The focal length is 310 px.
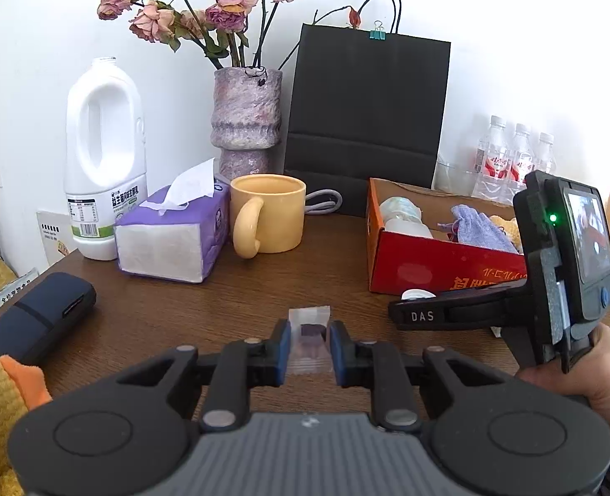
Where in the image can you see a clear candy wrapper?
(309, 318)

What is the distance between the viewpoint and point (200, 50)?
551 mm

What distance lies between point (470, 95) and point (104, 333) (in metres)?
0.695

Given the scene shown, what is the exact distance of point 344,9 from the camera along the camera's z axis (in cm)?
45.8

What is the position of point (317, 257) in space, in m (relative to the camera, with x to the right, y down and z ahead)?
(0.015, 0.012, 0.382)

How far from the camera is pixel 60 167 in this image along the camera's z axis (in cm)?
73.6

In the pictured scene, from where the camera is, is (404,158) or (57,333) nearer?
(57,333)

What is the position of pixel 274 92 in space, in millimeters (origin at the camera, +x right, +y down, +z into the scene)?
(-55, -275, 501)

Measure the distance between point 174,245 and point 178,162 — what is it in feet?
1.526

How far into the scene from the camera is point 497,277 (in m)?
0.287

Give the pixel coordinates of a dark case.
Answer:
[34, 314]

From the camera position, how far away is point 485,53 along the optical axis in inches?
18.11

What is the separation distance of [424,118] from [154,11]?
0.464 meters

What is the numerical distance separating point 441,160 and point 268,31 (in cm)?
44.1

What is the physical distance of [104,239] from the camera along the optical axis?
0.308 m

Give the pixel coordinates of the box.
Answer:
[438,260]

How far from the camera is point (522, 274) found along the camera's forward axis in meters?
0.280

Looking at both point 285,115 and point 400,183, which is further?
point 285,115

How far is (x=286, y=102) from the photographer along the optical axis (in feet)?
1.806

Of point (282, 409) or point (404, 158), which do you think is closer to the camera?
point (282, 409)
